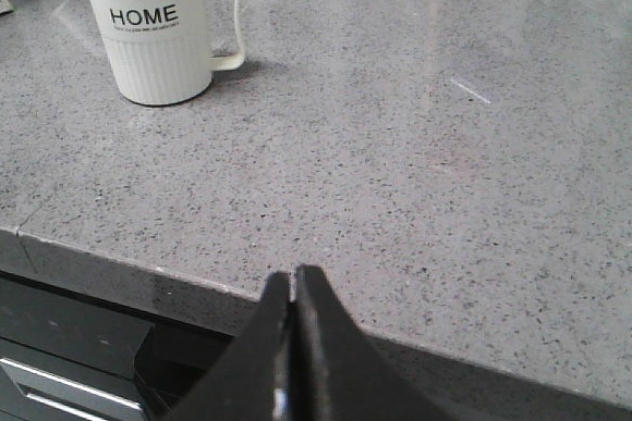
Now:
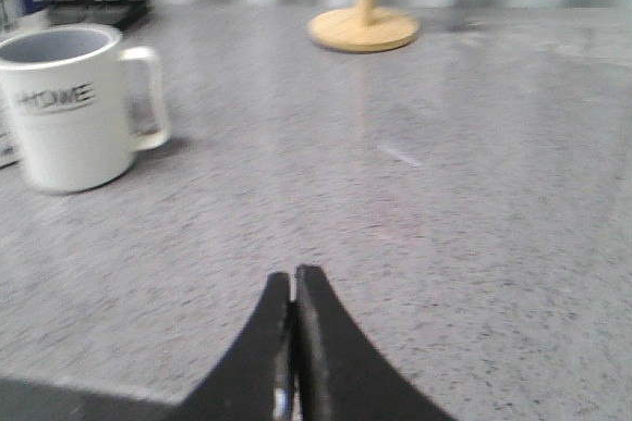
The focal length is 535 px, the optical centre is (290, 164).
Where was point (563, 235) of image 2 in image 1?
out of view
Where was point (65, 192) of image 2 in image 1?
[152, 105]
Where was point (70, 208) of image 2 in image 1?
[156, 120]
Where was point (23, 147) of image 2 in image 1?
[113, 61]
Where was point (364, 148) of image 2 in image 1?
[438, 85]
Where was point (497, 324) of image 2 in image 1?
[555, 269]
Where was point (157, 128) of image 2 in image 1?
[236, 51]
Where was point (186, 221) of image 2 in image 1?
[262, 142]
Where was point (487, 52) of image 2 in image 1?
out of view
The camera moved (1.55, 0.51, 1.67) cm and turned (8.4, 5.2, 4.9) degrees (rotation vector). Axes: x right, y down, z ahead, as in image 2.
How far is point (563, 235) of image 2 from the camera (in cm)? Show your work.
Same point in image 1: out of view, so can't triangulate
Depth by eye ≈ 31.9 cm
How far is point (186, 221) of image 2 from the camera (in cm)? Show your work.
Same point in image 1: (262, 142)
Lens distortion: small
Without the rotation = (262, 142) rotated by (-8.4, -5.2, -4.9) degrees = (214, 225)
Parallax in x = 214 - 186 = 28 px
Pixels from centre = 214 - 290 = -76 px
Depth = (focal length * move right - pixels from centre * move ahead) / parallax = (535 * 1.55 - (-76) * 1.67) / 28 = (829.25 - (-126.92)) / 28 = 956.17 / 28 = 34.1 cm
